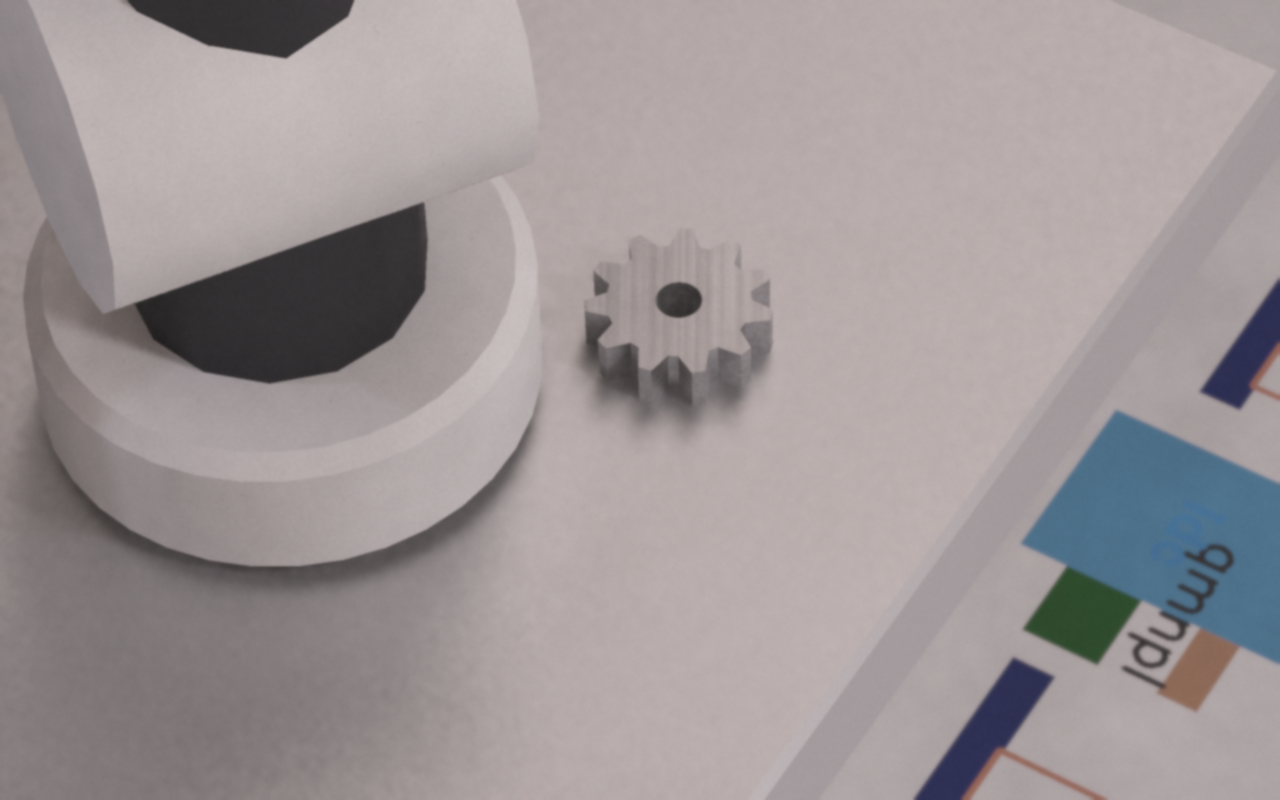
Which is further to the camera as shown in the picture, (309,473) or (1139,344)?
(1139,344)

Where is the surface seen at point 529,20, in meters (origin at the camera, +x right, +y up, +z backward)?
(-0.024, 0.082, -1.050)

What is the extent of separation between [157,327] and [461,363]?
2.34 inches

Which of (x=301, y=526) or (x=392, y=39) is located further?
(x=301, y=526)

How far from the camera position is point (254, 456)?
93.2 centimetres

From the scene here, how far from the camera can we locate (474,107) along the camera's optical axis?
0.893 metres

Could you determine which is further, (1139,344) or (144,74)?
(1139,344)

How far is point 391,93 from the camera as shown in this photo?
883mm

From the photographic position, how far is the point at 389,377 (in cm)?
94.3

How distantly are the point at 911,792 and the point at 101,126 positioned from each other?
34.44 inches

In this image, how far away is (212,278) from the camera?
921 millimetres

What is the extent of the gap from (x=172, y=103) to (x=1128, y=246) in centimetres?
23.0

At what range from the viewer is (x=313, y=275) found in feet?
3.022

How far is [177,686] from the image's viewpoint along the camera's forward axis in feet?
3.088

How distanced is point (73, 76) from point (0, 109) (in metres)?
0.175

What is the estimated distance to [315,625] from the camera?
950mm

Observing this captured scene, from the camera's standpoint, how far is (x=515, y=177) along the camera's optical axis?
1.022 meters

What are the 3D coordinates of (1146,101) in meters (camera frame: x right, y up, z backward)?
(0.107, 0.063, -1.031)

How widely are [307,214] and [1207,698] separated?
879 millimetres

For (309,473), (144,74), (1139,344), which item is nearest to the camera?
(144,74)

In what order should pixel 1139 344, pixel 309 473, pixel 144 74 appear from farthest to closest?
pixel 1139 344, pixel 309 473, pixel 144 74

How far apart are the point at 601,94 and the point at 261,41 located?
175 mm

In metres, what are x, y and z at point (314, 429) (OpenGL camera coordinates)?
(-0.063, -0.006, -0.936)
